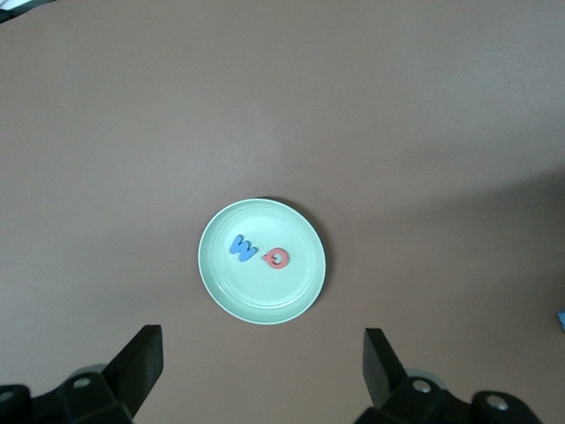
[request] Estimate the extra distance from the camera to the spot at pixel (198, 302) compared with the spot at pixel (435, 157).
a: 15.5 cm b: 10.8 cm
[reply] b: 10.8 cm
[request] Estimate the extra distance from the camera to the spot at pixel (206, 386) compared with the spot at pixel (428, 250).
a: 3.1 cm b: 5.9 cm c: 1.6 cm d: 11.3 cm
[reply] d: 11.3 cm
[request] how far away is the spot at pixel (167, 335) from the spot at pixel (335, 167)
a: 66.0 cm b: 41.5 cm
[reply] b: 41.5 cm
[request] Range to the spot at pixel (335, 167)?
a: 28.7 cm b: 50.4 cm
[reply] b: 50.4 cm
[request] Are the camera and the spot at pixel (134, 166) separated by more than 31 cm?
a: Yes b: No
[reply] a: Yes
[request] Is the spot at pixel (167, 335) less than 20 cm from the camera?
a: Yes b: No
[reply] b: No
